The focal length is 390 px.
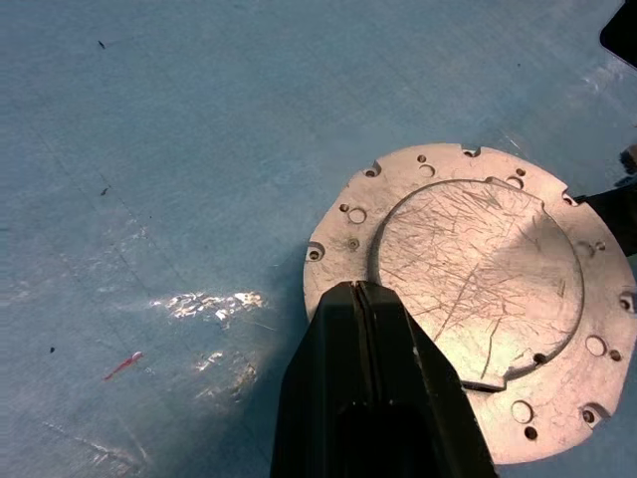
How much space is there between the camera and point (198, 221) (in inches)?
5.97

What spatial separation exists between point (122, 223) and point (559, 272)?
0.147m

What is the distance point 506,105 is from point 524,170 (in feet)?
0.396

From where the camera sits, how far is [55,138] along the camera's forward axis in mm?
151

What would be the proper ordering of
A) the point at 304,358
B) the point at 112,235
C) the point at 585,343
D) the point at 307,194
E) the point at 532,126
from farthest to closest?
1. the point at 532,126
2. the point at 307,194
3. the point at 112,235
4. the point at 585,343
5. the point at 304,358

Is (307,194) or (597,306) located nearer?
(597,306)

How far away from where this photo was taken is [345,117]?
0.192m

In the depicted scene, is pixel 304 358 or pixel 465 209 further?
pixel 465 209

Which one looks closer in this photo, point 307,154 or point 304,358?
point 304,358

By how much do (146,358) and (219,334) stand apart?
24 mm

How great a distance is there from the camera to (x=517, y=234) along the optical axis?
0.117 m

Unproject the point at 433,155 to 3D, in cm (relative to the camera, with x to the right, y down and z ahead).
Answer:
(3.8, -2.8, 13.1)

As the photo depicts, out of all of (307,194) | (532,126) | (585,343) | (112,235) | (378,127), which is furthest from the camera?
(532,126)

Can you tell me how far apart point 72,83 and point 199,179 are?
6.9cm

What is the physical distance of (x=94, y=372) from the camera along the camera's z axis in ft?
0.397

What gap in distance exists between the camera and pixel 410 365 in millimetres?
66

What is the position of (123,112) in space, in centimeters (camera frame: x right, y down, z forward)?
(-8.2, -5.4, 16.4)

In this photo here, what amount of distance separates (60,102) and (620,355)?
213 millimetres

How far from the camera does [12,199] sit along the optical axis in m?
0.138

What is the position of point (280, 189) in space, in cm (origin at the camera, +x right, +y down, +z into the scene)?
(-1.6, -2.1, 16.7)

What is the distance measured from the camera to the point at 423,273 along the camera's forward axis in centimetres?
10.9

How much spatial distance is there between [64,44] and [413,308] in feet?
0.606

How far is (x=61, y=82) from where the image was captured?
16.1cm
